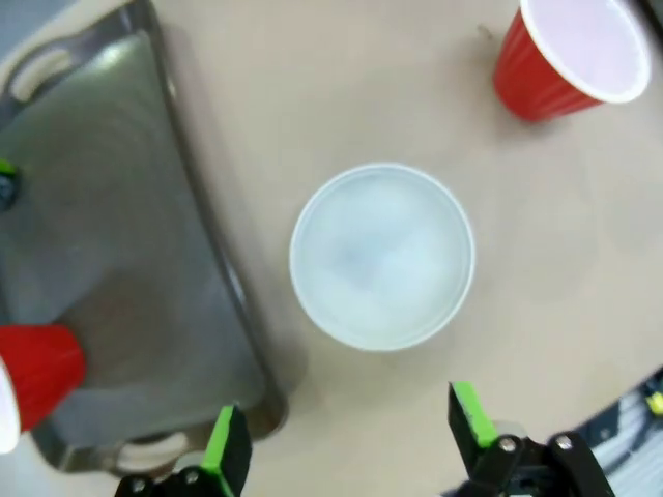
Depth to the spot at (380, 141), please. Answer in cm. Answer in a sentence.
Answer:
From the lens, the spot at (380, 141) is about 27.0 cm away.
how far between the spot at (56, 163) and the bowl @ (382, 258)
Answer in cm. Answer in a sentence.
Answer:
The Euclidean distance from the spot at (56, 163) to the bowl @ (382, 258) measures 28.0 cm.
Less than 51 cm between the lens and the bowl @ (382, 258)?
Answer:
Yes.
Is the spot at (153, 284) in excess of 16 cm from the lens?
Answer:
Yes.
